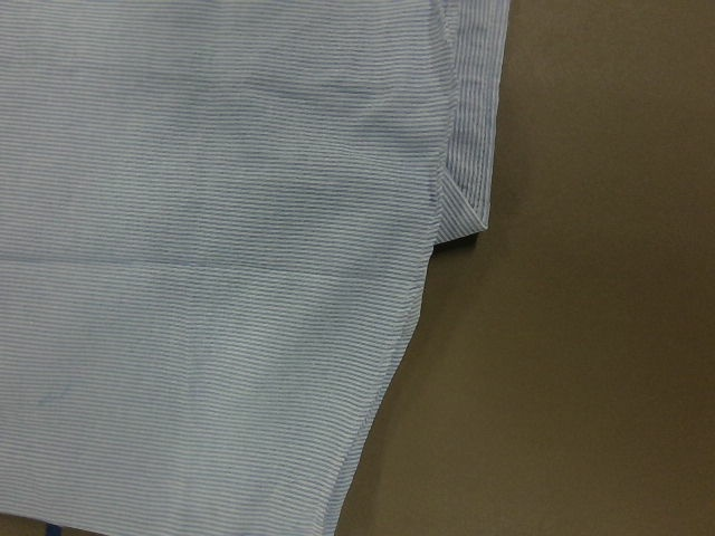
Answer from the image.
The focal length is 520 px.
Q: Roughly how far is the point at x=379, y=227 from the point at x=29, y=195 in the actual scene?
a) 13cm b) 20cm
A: b
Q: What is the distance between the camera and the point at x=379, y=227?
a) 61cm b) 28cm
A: b
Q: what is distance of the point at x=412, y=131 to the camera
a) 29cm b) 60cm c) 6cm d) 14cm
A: a
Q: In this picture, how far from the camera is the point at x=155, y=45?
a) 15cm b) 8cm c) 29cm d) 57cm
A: c
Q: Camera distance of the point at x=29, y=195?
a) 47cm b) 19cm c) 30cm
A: c
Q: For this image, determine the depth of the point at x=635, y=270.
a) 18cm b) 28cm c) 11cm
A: b
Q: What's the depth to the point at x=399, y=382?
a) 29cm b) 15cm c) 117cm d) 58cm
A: a
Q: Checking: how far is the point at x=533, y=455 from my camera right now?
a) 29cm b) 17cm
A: a
